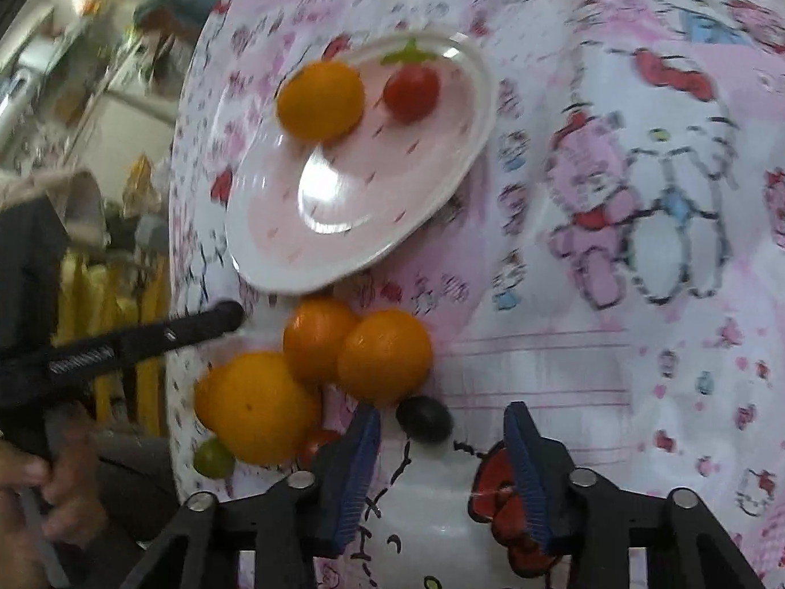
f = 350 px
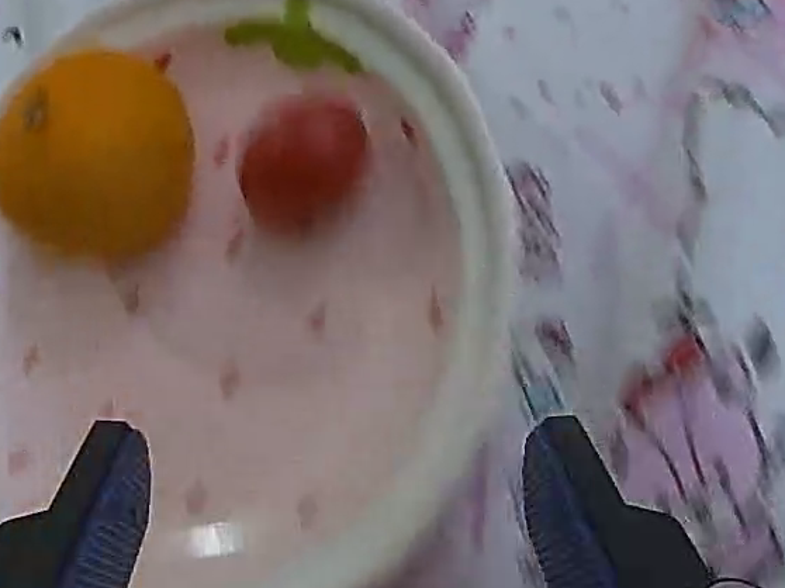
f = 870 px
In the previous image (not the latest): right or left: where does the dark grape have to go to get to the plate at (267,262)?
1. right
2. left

2. left

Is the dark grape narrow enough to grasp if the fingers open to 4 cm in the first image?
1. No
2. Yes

2. Yes

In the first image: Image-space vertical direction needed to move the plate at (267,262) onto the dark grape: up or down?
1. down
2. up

1. down

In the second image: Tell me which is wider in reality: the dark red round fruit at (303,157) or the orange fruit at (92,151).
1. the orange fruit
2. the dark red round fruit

1. the orange fruit

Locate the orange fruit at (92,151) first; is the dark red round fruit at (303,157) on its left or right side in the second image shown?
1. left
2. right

2. right

